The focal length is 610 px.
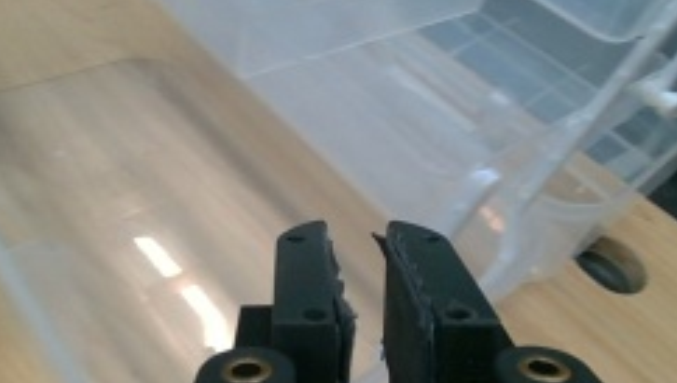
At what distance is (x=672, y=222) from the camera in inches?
17.23

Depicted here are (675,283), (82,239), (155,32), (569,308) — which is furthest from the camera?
(155,32)

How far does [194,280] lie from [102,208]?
2.78 inches

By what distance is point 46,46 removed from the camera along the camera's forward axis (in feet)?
1.390

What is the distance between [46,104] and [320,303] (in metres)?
0.357

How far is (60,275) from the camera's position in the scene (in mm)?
294

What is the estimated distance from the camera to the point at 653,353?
347 millimetres

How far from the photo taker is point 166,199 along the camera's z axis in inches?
13.55

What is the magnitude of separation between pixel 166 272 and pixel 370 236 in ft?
0.391

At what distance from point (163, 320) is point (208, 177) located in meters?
0.104

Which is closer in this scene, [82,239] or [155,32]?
[82,239]

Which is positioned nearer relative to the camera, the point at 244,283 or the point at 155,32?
the point at 244,283

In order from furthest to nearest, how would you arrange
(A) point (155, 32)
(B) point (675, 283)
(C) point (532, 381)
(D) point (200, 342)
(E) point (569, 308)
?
(A) point (155, 32)
(B) point (675, 283)
(E) point (569, 308)
(D) point (200, 342)
(C) point (532, 381)

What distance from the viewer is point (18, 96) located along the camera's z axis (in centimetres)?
38.0

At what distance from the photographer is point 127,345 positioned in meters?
0.276

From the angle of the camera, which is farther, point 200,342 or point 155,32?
point 155,32

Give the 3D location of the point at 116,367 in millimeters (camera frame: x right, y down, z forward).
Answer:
(-101, 80, 266)

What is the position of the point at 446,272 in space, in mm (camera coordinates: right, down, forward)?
(16, 12, 89)

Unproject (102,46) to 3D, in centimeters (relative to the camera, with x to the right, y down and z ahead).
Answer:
(-17.1, -10.5, 43.7)

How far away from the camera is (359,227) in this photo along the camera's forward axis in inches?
14.21

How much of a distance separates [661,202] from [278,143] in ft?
4.719

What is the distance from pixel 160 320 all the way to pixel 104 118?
0.514ft

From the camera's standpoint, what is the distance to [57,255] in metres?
0.302
